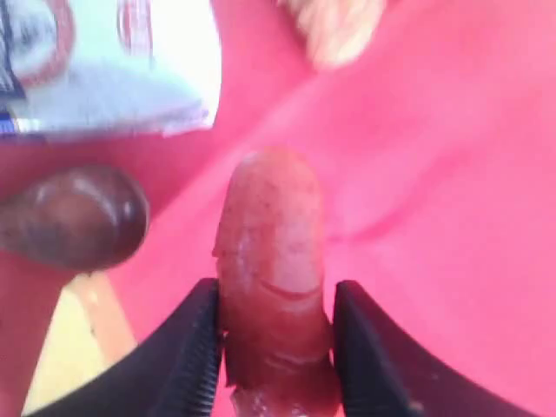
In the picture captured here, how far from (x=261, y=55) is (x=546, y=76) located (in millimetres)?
126

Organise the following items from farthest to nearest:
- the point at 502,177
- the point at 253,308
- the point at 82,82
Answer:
the point at 502,177 → the point at 82,82 → the point at 253,308

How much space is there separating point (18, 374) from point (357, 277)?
14.7 cm

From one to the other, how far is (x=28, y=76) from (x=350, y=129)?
0.121m

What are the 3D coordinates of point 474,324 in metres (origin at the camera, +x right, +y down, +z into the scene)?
(0.088, 0.059, 0.191)

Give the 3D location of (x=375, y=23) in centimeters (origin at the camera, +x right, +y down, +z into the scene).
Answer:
(4.1, -6.9, 17.8)

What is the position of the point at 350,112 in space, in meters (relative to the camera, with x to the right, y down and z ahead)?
(0.032, -0.034, 0.186)

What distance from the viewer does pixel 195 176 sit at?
0.182 meters

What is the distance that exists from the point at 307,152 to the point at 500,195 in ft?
0.289

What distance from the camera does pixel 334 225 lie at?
0.186m

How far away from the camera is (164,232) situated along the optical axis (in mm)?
181

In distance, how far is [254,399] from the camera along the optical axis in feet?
0.331

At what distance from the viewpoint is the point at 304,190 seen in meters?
0.105

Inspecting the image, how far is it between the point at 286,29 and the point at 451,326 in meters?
0.148

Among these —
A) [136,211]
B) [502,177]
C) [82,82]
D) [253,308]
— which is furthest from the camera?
[502,177]

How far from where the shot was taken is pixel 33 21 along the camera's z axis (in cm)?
13.2

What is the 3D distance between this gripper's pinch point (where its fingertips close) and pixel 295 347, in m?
0.021

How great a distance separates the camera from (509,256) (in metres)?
0.192

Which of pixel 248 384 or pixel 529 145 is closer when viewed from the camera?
pixel 248 384

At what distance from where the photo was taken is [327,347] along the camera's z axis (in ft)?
0.342

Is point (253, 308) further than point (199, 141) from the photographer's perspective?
No

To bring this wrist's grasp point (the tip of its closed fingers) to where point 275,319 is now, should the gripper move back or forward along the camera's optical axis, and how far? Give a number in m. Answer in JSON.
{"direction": "back", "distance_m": 0.021}

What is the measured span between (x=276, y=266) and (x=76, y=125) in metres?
0.094

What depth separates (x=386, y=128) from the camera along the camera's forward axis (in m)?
0.187

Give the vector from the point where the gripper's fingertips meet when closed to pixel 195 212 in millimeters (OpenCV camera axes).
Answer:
(-36, -25, 62)

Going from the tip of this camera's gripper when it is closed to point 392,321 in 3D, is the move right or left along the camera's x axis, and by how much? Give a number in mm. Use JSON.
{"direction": "right", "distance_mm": 24}
